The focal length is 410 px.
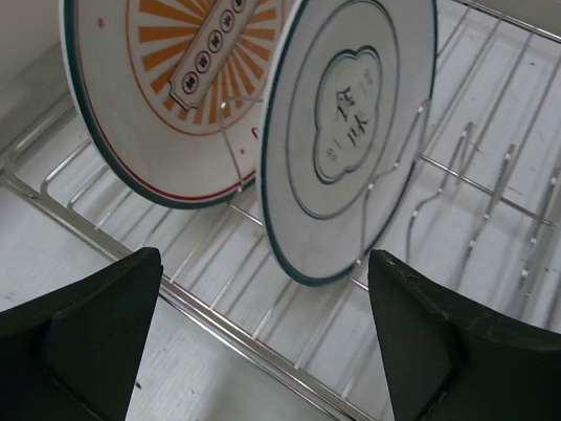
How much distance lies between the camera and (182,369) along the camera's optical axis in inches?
9.79

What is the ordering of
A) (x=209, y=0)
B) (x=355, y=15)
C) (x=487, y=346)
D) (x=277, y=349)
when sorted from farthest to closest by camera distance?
(x=277, y=349) → (x=209, y=0) → (x=355, y=15) → (x=487, y=346)

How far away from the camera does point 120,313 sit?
0.114m

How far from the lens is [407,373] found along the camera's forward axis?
0.102m

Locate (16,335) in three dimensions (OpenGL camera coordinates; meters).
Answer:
(-0.047, -0.022, -0.071)

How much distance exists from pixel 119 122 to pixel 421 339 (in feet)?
0.505

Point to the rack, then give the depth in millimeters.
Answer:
(515, 167), 328 millimeters

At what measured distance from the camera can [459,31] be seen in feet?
1.291

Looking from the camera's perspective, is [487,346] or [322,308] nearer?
[487,346]

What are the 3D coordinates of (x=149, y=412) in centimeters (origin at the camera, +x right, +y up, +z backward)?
(-7.7, -11.8, -23.7)

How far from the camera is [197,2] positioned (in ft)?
0.684

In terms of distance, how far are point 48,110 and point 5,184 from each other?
0.071 m

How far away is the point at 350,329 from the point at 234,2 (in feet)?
0.684

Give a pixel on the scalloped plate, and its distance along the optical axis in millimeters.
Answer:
[353,114], 222 millimeters

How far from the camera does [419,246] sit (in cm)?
29.2

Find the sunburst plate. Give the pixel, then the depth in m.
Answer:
(175,62), 0.210 m

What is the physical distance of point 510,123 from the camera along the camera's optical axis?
347 millimetres

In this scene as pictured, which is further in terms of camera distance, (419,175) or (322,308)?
(419,175)

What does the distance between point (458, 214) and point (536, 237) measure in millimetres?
57

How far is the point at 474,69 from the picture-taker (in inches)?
14.71
